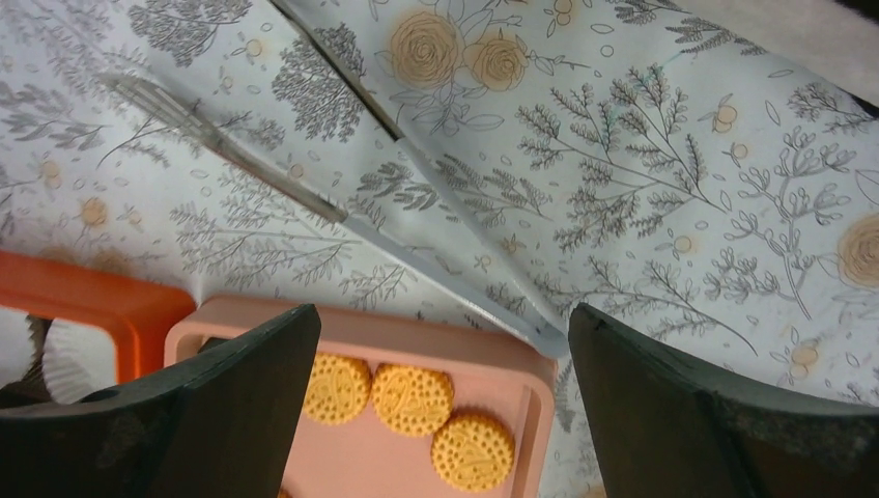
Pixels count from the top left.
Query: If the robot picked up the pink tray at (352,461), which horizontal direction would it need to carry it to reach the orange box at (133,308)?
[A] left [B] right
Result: [A] left
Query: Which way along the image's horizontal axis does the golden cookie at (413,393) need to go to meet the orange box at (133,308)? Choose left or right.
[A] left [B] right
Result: [A] left
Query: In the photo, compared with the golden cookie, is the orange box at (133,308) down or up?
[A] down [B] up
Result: [B] up
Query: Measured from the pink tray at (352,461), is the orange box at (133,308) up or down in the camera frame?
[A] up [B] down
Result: [A] up
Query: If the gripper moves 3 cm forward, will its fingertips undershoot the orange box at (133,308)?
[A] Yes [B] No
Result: [A] Yes
